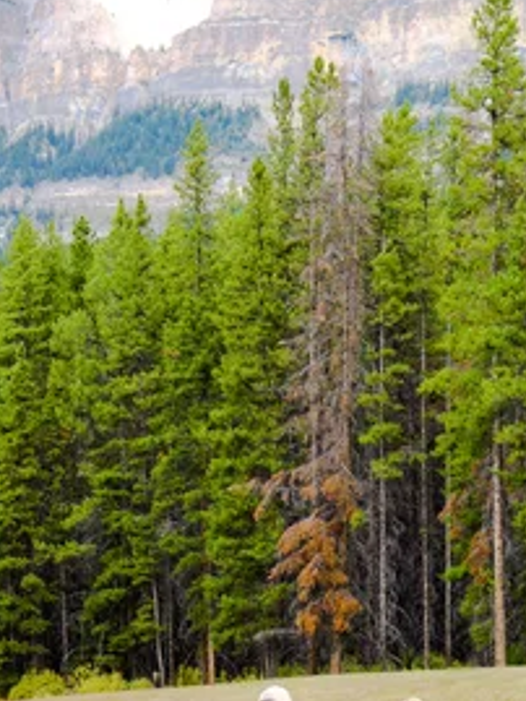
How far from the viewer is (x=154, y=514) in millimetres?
47471

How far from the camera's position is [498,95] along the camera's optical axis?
125 ft

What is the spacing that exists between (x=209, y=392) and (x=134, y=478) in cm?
333

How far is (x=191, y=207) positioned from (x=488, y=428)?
14.7 meters

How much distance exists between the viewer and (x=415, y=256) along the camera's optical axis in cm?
4462

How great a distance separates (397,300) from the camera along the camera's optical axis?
142ft

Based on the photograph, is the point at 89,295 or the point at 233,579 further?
the point at 89,295

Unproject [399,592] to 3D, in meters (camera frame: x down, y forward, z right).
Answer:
(6.74, 48.36, 3.81)

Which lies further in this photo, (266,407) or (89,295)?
(89,295)

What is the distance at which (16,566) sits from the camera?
48.7 meters

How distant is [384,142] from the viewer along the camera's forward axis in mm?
44424

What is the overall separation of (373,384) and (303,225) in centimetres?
453

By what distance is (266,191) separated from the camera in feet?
154

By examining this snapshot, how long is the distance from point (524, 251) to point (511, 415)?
3.65 m

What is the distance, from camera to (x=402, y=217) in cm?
4427

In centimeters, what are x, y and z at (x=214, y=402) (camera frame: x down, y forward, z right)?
(142, 4752, -131)

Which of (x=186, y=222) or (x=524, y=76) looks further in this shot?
(x=186, y=222)

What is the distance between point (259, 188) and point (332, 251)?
517 cm

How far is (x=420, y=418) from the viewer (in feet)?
157

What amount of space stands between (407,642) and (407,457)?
7.11 metres

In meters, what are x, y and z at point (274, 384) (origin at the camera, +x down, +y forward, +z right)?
(0.88, 45.21, 0.31)
